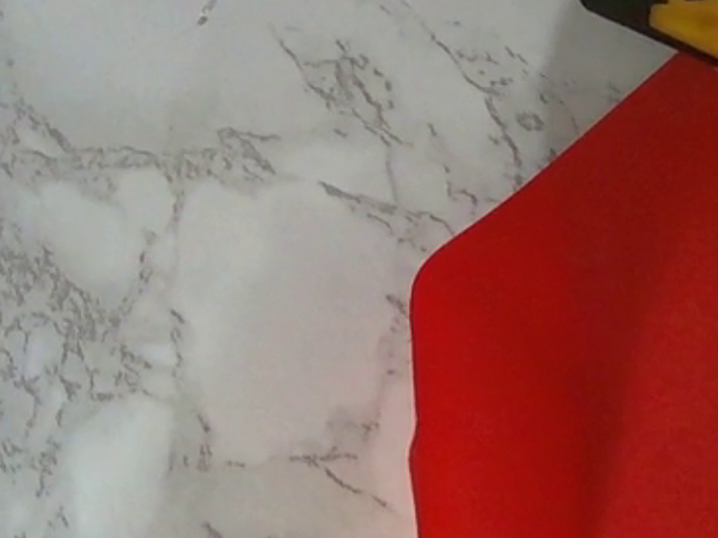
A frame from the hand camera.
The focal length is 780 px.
Operator: For the log: distance between the surface at <552, 357> and the surface at <18, 93> in m? Answer in a sentence.
Robot: As the crow flies, the surface at <552, 357> to the surface at <18, 93> is 0.136 m.
Operator: What's the distance from my viewpoint to the surface at <645, 271> in m? Answer in a sentence.
Robot: The photo places the surface at <645, 271> at a depth of 0.124 m.
Operator: What depth would a depth sensor at the camera report for the surface at <669, 10> in m? Answer in a sentence.
Robot: The distance from the camera to the surface at <669, 10> is 0.111 m.
